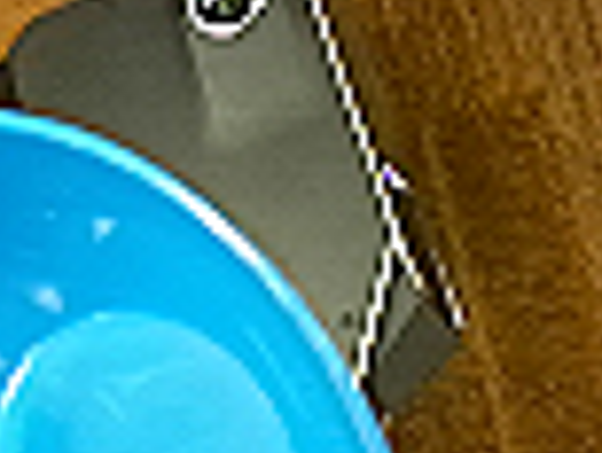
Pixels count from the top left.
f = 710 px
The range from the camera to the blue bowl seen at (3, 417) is 18.8 cm.
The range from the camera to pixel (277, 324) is 15.0 cm.
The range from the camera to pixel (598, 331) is 66.8 cm.
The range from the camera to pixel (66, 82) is 49.6 cm.
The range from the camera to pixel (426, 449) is 69.2 cm.
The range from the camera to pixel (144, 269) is 17.1 cm.
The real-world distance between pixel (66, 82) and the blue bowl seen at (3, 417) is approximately 35.5 cm.
